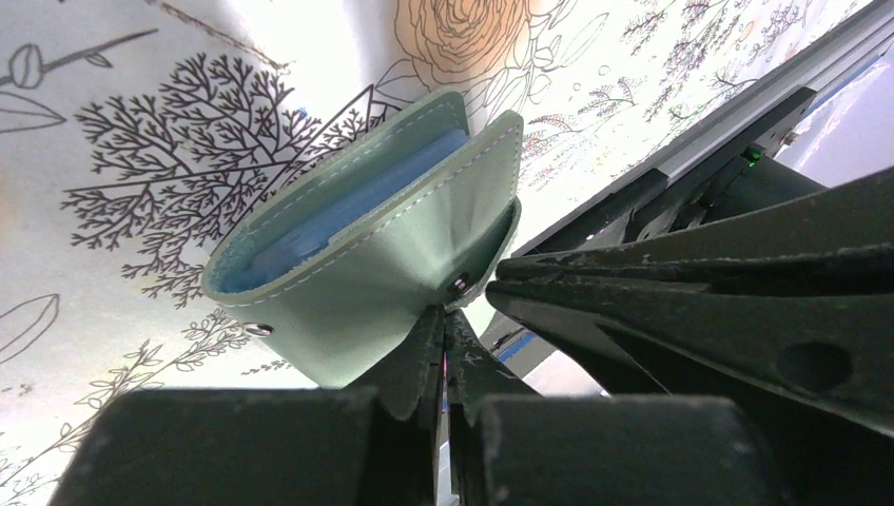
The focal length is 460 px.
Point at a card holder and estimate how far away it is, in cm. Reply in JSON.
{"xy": [376, 241], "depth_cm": 10.1}
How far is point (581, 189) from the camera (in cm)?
19.6
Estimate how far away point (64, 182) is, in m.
0.071
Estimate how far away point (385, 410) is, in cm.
3.9
